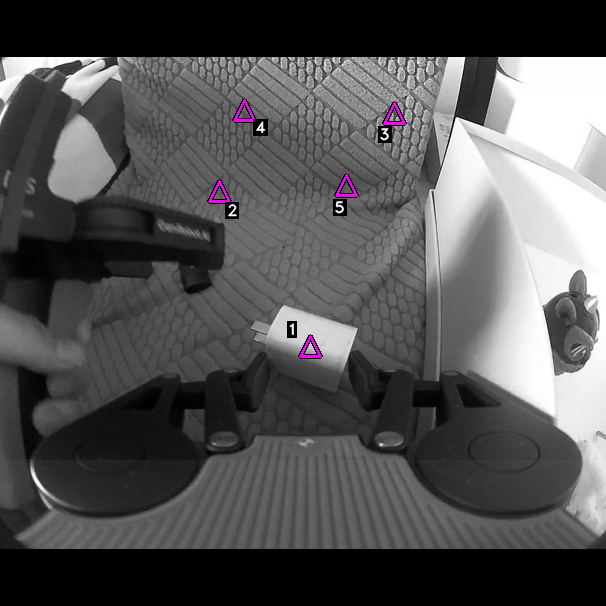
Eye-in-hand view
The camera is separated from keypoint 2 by 27 centimetres.
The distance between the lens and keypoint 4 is 23 centimetres.
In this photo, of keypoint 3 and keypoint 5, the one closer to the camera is keypoint 3.
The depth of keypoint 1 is 12 centimetres.
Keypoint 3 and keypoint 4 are 14 centimetres apart.
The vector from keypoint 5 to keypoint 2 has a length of 13 centimetres.
